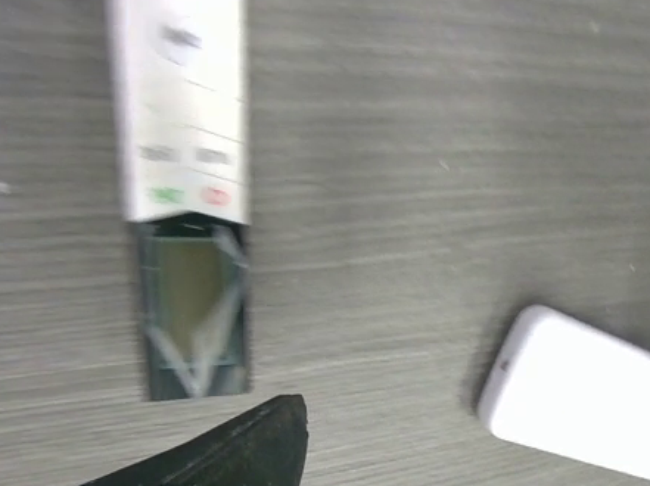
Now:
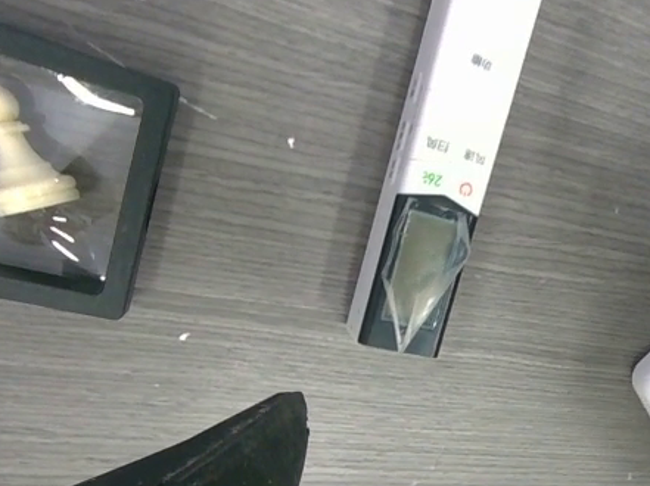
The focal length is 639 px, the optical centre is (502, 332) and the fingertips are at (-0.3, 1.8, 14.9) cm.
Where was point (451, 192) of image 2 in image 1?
[198, 204]
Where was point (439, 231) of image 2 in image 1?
[200, 253]
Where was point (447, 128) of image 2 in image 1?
[161, 131]
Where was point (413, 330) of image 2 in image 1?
[205, 370]
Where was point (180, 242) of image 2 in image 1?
out of view
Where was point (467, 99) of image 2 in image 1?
[175, 86]
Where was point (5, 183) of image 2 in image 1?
out of view
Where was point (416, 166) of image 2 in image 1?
[137, 185]
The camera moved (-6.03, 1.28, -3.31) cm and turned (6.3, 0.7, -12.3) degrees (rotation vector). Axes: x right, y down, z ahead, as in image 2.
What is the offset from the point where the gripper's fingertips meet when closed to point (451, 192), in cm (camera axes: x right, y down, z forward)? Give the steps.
Same point in image 1: (198, 204)
Lens distortion: small
Without the rotation = (198, 204) rotated by (-6.3, -0.7, 12.3) degrees = (221, 213)
Disparity in x = 221 - 451 = -230 px
Pixels from centre = 221 - 502 = -281 px
Depth = (focal length · move right - pixels from centre · move ahead) / disparity = (639 · (-6.03) - (-281) · (-3.31)) / (-230) = (-3853.17 - 930.11) / (-230) = -4783.28 / (-230) = 20.8 cm
Right of the camera = (x - centre x) · depth / focal length = (451 - 502) · 20.8 / 639 = -1.7 cm
Down from the camera = (y - centre y) · depth / focal length = (192 - 332) · 20.8 / 639 = -4.6 cm
Offset = (right, down, depth) - fingertips = (-1.7, -4.6, 20.8) - (-0.3, 1.8, 14.9) = (-1.4, -6.4, 5.9) cm
Between the fingers? no
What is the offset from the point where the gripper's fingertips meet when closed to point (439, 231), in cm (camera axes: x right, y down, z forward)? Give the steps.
Same point in image 1: (200, 253)
Lens distortion: small
Without the rotation = (200, 253) rotated by (-6.3, -0.7, 12.3) degrees = (211, 260)
Disparity in x = 211 - 439 = -228 px
Pixels from centre = 211 - 502 = -291 px
Depth = (focal length · move right - pixels from centre · move ahead) / disparity = (639 · (-6.03) - (-291) · (-3.31)) / (-228) = (-3853.17 - 963.21) / (-228) = -4816.38 / (-228) = 21.1 cm
Right of the camera = (x - centre x) · depth / focal length = (439 - 502) · 21.1 / 639 = -2.1 cm
Down from the camera = (y - centre y) · depth / focal length = (231 - 332) · 21.1 / 639 = -3.3 cm
Offset = (right, down, depth) - fingertips = (-2.1, -3.3, 21.1) - (-0.3, 1.8, 14.9) = (-1.8, -5.1, 6.2) cm
Between the fingers? no
